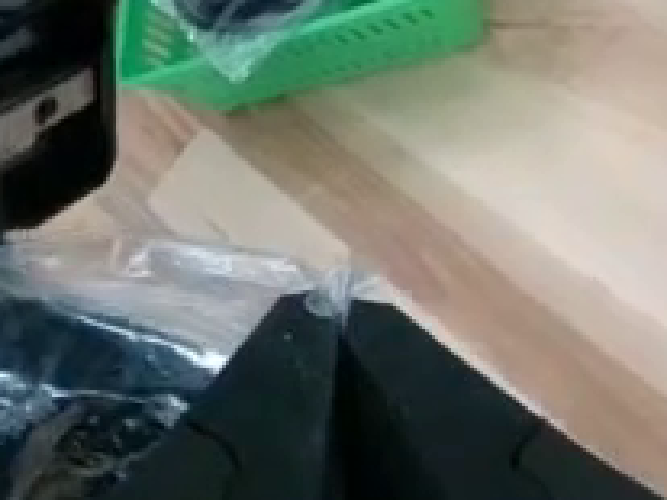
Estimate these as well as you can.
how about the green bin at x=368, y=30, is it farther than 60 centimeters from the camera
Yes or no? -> No
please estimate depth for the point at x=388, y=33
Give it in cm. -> Approximately 38.6 centimeters
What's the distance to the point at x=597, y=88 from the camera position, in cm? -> Approximately 37.4 centimeters
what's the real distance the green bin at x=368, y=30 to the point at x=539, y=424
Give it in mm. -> Approximately 318 millimeters
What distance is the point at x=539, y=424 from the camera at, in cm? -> Approximately 7.8 centimeters
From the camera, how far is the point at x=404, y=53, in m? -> Approximately 0.403 meters
